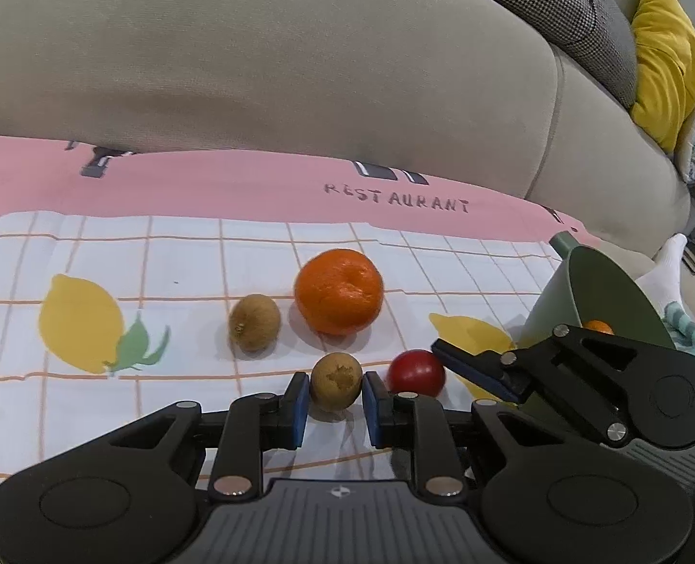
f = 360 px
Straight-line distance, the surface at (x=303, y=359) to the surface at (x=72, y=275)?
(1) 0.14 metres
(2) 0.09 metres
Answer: (1)
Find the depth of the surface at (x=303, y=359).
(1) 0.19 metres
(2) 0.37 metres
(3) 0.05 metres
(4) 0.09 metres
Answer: (1)
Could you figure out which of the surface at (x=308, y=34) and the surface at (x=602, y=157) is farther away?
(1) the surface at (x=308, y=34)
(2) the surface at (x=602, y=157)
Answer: (2)
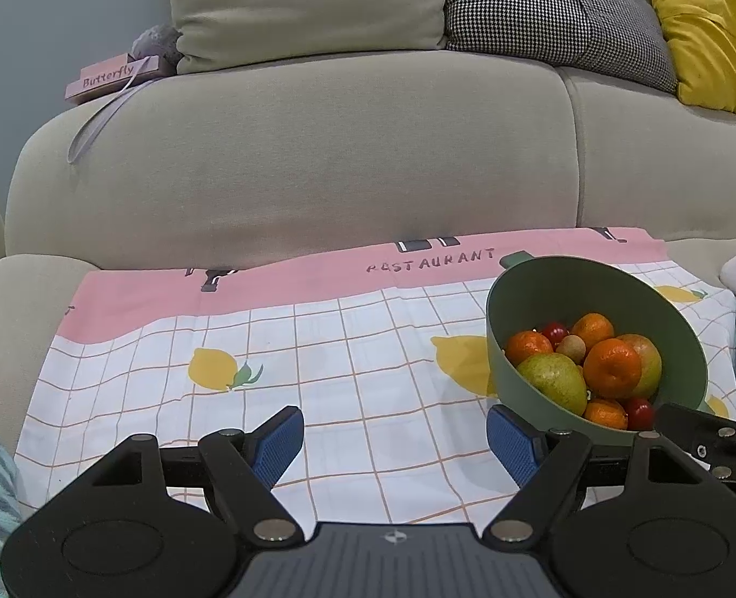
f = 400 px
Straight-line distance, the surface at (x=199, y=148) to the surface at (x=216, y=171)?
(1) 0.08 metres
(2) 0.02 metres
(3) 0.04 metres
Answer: (3)
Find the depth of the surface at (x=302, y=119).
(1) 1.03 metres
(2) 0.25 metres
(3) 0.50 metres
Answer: (3)
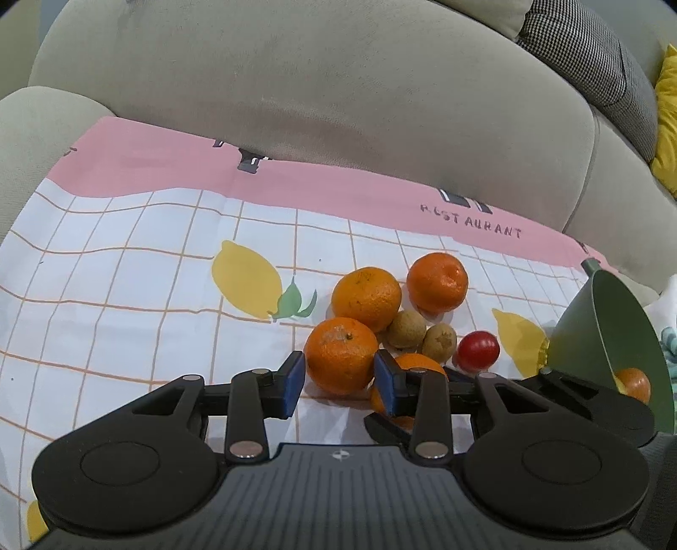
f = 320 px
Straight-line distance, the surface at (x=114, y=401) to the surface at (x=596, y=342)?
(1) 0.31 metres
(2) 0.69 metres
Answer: (1)
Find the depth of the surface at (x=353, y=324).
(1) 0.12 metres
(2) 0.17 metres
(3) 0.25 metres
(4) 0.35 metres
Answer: (2)
